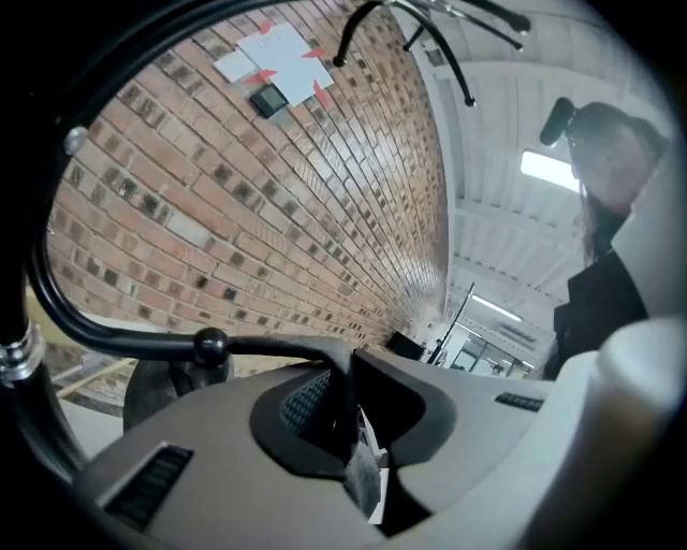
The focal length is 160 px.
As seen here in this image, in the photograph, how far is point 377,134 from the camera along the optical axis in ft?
1.93

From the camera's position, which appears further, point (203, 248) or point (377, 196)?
point (377, 196)

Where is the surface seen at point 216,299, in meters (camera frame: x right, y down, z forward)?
(-0.419, 0.083, 0.447)

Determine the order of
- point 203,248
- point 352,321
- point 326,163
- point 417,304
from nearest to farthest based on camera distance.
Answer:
point 203,248, point 326,163, point 352,321, point 417,304

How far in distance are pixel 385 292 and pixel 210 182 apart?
1.20m

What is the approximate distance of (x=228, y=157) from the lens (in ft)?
1.05

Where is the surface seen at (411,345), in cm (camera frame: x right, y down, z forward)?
(80.1, 84.9, 174.8)

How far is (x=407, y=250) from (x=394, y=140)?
0.76 m

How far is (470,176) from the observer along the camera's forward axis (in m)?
1.38

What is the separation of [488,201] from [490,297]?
2382 millimetres

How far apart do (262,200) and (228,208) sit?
0.342 ft

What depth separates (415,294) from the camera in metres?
1.82

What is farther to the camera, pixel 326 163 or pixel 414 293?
pixel 414 293

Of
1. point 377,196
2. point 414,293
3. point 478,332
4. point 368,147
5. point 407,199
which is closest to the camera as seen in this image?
point 368,147

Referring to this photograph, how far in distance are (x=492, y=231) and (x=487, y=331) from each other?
3330 mm

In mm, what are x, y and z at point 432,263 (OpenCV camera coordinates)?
(1042, -121, 1780)

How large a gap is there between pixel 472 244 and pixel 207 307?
315.7 cm

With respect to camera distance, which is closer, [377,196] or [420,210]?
[377,196]

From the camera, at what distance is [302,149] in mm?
439

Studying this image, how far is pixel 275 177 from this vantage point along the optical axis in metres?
0.43

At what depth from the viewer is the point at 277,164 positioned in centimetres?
41.6

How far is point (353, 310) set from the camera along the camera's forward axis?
3.362 feet

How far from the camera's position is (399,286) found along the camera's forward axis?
4.476ft
